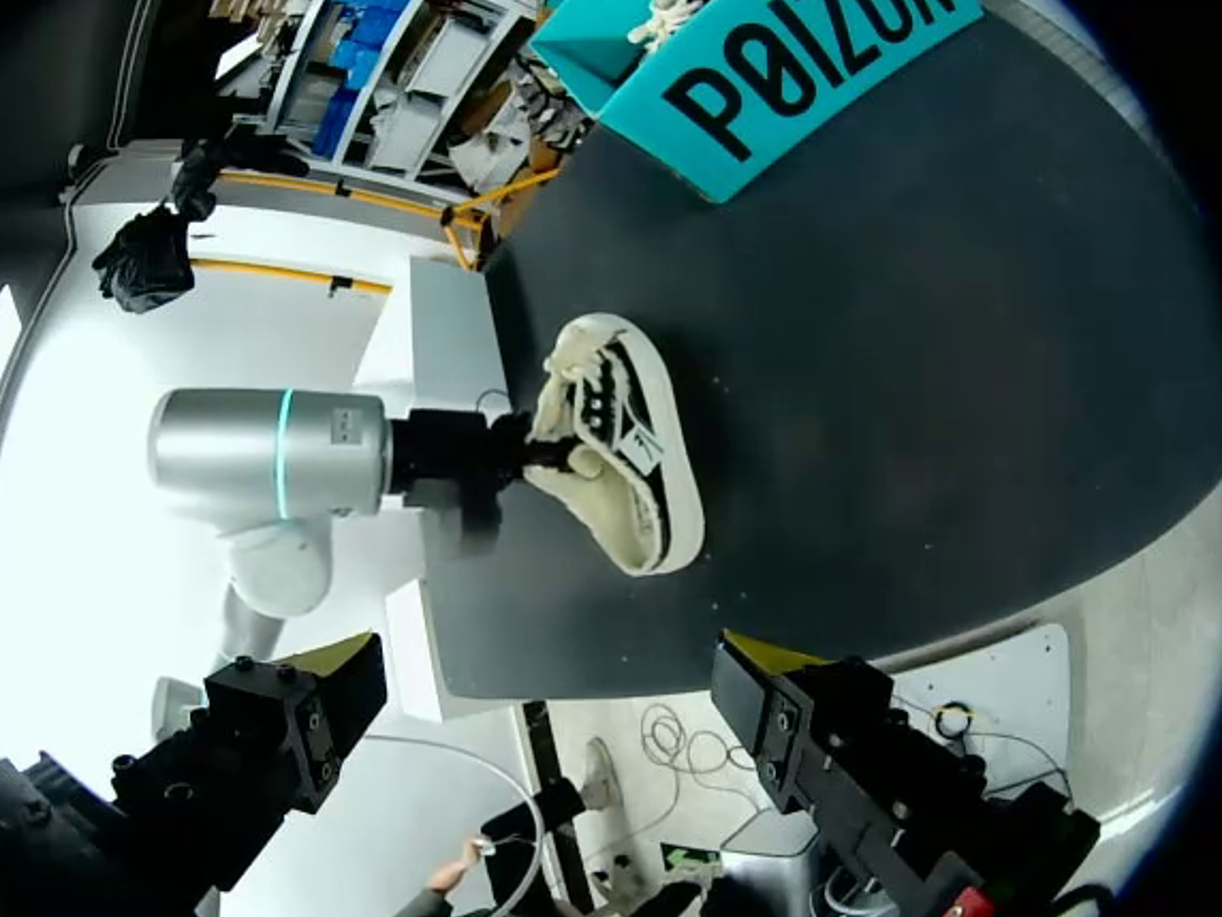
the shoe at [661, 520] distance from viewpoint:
33.5 centimeters
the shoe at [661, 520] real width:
13.5 centimeters
